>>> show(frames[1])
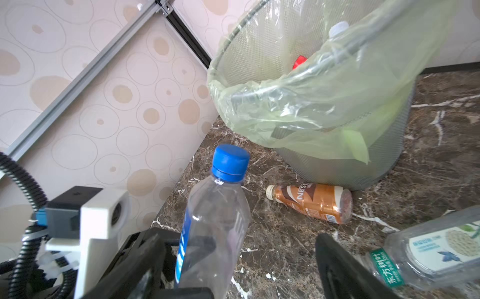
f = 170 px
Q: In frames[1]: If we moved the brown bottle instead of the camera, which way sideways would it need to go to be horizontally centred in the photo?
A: left
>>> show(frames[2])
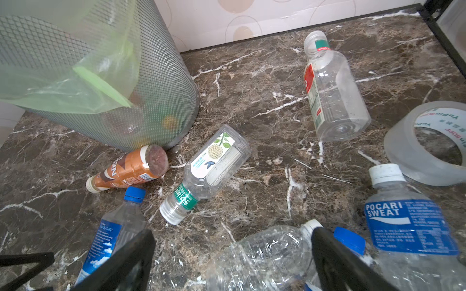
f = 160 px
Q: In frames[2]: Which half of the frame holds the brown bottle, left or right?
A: left
